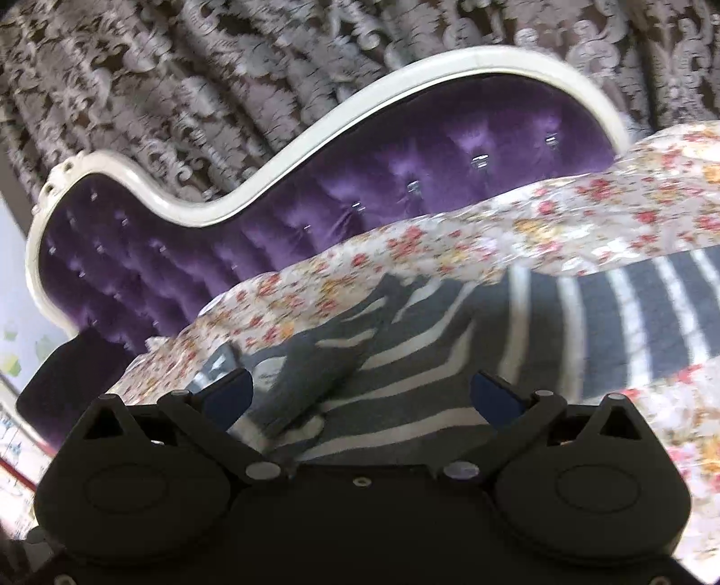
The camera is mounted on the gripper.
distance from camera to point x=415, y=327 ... 26.5 centimetres
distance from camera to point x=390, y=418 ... 20.6 centimetres
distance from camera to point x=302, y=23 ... 31.3 centimetres
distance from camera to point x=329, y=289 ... 41.4 centimetres
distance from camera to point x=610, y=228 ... 23.2 centimetres
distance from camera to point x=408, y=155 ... 39.6 centimetres
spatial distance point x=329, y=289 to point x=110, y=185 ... 60.0 centimetres
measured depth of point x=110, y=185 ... 56.7 centimetres
